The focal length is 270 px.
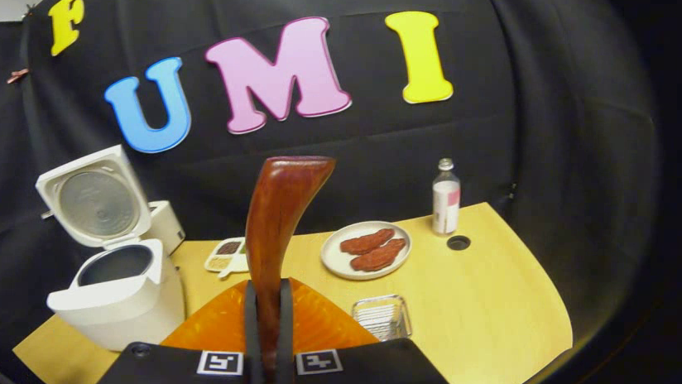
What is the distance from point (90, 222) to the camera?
0.39 meters

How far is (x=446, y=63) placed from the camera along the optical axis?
0.64 meters

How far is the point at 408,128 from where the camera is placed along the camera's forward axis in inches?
28.14

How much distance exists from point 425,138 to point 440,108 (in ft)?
0.36

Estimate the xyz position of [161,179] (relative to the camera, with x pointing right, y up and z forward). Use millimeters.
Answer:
(-575, 35, 723)

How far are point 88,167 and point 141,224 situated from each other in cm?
18.6

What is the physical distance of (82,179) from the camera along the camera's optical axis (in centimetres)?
34.2

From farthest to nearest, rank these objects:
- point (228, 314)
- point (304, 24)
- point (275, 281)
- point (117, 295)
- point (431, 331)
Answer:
point (304, 24) → point (431, 331) → point (117, 295) → point (275, 281) → point (228, 314)

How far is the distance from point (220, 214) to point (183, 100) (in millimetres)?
427

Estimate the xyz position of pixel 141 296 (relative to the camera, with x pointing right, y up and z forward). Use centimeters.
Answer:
(-27.0, -18.9, 28.1)

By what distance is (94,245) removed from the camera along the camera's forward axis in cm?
39.6

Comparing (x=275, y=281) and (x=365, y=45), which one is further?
(x=365, y=45)

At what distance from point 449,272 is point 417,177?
37.8cm

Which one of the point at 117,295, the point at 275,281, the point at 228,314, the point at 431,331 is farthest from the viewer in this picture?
the point at 431,331

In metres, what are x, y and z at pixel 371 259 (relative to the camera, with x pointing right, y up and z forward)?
(0.069, -0.160, 0.547)

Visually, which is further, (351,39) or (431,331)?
(351,39)

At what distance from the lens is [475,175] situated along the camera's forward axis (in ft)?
2.61

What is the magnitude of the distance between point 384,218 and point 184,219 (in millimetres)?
664

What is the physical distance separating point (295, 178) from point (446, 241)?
1.815 ft

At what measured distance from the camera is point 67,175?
31.8cm

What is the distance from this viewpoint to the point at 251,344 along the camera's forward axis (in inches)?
2.93

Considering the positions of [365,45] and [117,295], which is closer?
[117,295]

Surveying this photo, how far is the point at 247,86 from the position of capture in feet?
2.06
